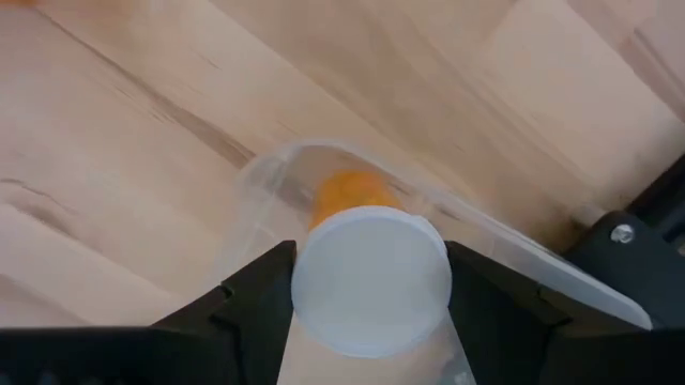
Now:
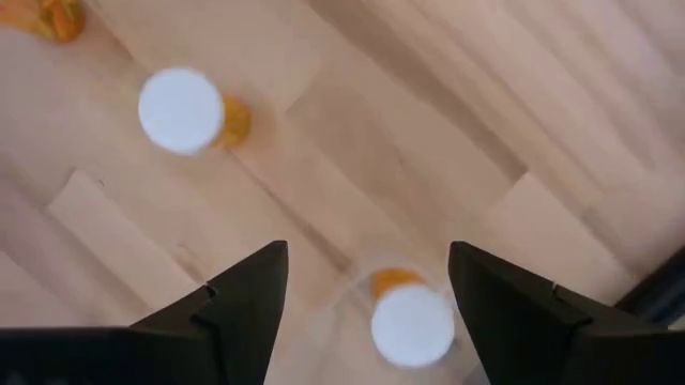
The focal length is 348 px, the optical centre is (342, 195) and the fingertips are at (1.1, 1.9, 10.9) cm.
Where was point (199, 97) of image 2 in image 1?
out of view
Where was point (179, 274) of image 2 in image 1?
[31, 226]
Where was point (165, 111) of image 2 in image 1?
out of view
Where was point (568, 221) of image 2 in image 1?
[601, 53]
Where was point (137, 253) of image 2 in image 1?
out of view
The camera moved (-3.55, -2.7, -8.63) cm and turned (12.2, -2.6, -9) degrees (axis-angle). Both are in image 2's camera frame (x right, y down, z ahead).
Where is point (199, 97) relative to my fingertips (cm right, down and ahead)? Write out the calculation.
Match in image 1: out of view, so can't triangulate
Estimated depth ≈ 18.3 cm
Right of the camera = (x - centre x) * depth / focal length = (199 - 342) * 18.3 / 348 = -7.5 cm
Down from the camera = (y - centre y) * depth / focal length = (97 - 195) * 18.3 / 348 = -5.2 cm
From the fingertips = (right, down, depth) - fingertips = (-7.5, -5.2, 18.3) - (1.1, 1.9, 10.9) = (-8.6, -7.1, 7.4) cm
Would closing now pinch that exact spot? no
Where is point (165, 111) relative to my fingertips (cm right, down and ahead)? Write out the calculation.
Match in image 1: out of view, so can't triangulate
Estimated depth ≈ 18.5 cm
Right of the camera = (x - centre x) * depth / focal length = (165 - 342) * 18.5 / 348 = -9.4 cm
Down from the camera = (y - centre y) * depth / focal length = (111 - 195) * 18.5 / 348 = -4.5 cm
From the fingertips = (right, down, depth) - fingertips = (-9.4, -4.5, 18.5) - (1.1, 1.9, 10.9) = (-10.5, -6.4, 7.6) cm
Would closing now pinch that exact spot? no
